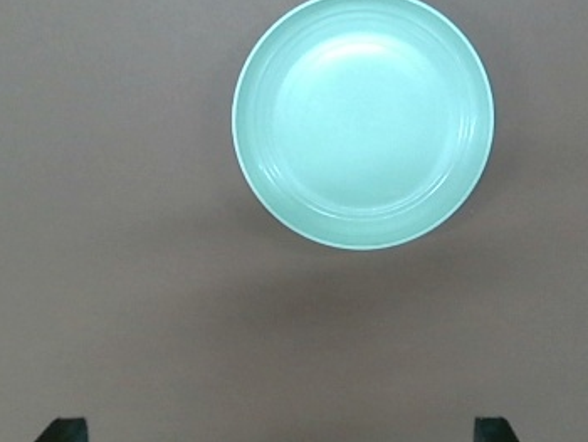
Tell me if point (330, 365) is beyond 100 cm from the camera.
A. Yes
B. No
B. No
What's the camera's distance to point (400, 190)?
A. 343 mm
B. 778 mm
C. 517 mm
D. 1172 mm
C. 517 mm
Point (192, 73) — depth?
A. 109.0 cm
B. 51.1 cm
B. 51.1 cm
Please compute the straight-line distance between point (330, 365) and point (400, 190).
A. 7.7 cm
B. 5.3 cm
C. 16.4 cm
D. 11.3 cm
C. 16.4 cm
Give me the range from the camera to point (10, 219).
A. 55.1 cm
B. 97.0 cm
A. 55.1 cm
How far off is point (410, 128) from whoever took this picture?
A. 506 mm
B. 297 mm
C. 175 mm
A. 506 mm
